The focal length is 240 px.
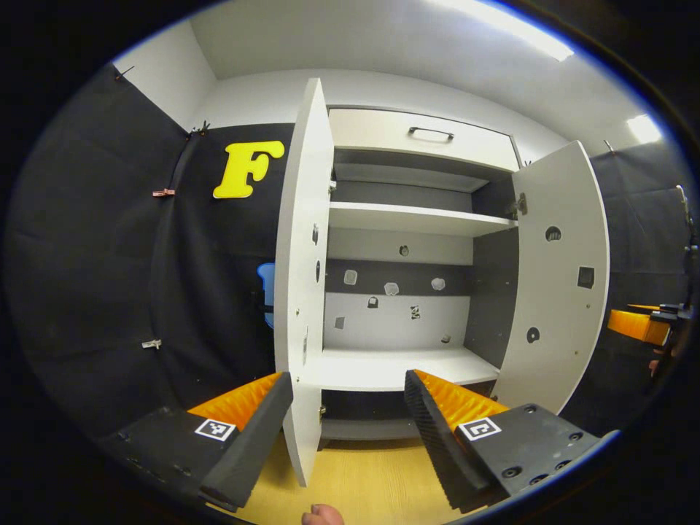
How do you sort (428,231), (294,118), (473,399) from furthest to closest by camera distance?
(294,118) > (428,231) > (473,399)

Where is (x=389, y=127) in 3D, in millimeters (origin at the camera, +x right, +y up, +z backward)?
(94, 377, -490)

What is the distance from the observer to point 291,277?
0.744 feet

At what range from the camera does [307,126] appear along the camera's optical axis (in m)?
0.228

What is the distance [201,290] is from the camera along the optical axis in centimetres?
81.0

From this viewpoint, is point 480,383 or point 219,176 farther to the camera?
point 219,176

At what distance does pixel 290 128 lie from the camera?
881 millimetres

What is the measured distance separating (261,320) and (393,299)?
0.509m

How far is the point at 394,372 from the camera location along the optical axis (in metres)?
0.577

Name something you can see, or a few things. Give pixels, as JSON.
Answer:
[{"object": "bright strip light", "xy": [502, 25]}, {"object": "pale yellow wood-grain floor", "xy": [356, 474]}]

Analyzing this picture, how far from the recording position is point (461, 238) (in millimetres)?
791

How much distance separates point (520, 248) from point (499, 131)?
1.306 ft

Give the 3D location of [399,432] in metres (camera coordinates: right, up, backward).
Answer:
(0.144, -0.567, -0.510)

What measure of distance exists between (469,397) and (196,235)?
100.7cm

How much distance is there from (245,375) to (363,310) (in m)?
0.616

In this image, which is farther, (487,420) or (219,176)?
(219,176)

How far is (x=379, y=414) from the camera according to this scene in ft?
1.985

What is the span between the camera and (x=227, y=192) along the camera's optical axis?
83.4cm
